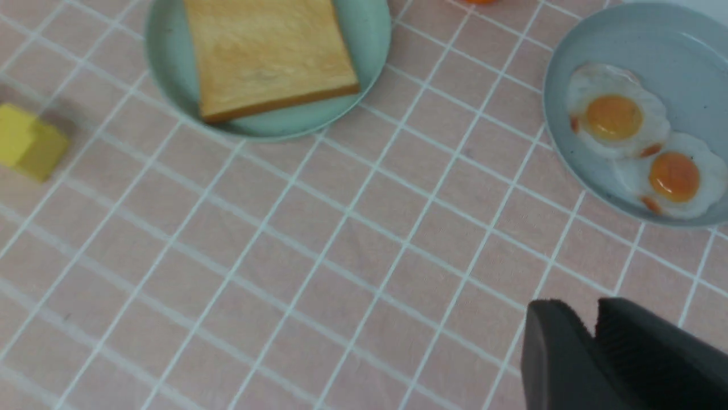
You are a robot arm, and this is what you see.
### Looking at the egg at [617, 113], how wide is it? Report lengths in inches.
4 in

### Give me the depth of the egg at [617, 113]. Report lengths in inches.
16 in

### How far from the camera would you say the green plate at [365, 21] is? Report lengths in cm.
43 cm

